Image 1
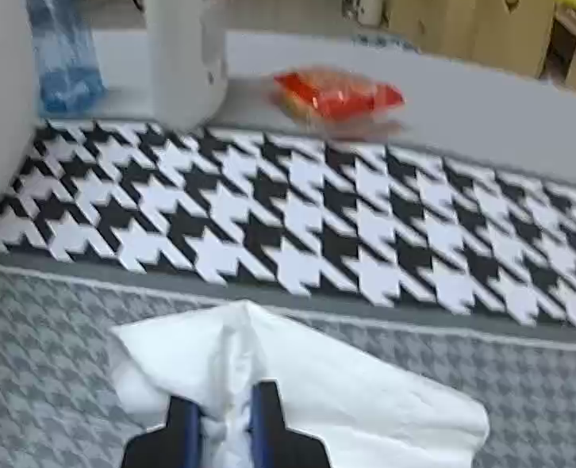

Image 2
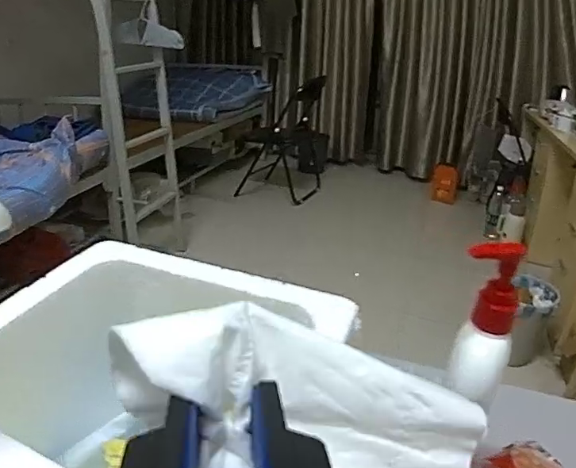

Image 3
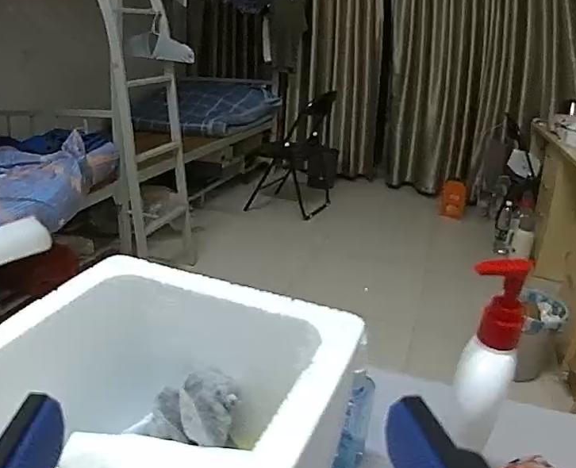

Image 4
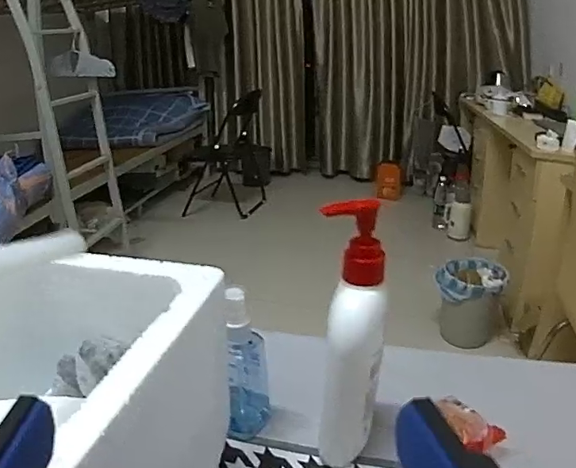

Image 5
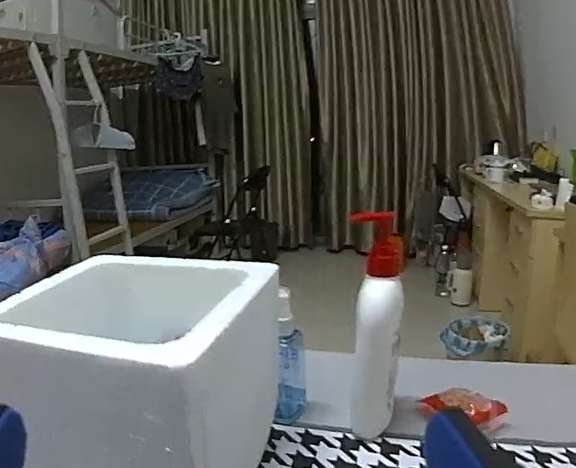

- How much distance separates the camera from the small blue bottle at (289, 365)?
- 17.0 inches
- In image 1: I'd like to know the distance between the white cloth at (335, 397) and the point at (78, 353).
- 4.2 inches
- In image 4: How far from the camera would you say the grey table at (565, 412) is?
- 14.9 inches
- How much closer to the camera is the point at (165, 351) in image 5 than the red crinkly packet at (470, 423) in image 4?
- 4.4 inches
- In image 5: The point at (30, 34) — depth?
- 66.2 inches
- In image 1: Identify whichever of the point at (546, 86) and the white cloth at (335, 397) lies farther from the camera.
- the point at (546, 86)
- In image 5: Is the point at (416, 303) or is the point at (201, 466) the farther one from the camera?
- the point at (416, 303)
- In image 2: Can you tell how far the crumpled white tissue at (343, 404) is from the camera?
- 4.7 inches
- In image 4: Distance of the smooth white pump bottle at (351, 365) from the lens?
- 11.9 inches
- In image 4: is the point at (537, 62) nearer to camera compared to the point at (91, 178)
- no
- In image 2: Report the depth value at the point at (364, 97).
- 143.8 inches
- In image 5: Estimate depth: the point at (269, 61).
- 148.7 inches
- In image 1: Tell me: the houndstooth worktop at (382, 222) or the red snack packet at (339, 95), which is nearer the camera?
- the houndstooth worktop
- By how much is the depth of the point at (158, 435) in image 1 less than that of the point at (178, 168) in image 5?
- 146.2 inches
